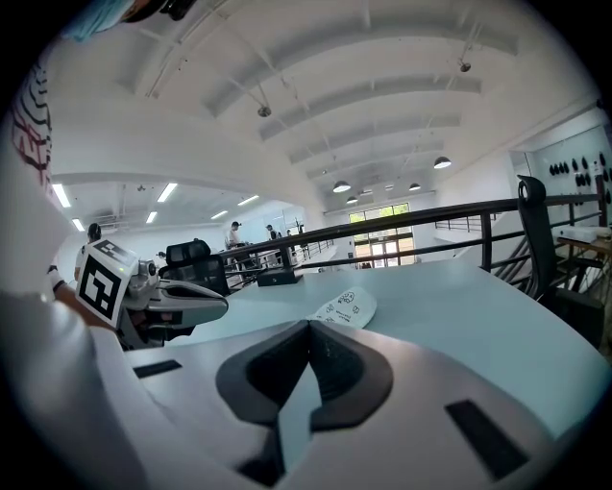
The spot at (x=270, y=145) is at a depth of 146.0 in.
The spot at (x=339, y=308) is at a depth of 14.9 in.
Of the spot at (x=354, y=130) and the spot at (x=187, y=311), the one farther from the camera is the spot at (x=354, y=130).
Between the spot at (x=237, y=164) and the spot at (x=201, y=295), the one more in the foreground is the spot at (x=201, y=295).
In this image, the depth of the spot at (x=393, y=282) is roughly 20.6 in.
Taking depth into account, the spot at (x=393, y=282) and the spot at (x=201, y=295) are 24.3 in apart.
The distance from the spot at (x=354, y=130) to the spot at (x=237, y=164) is 132.8 in.
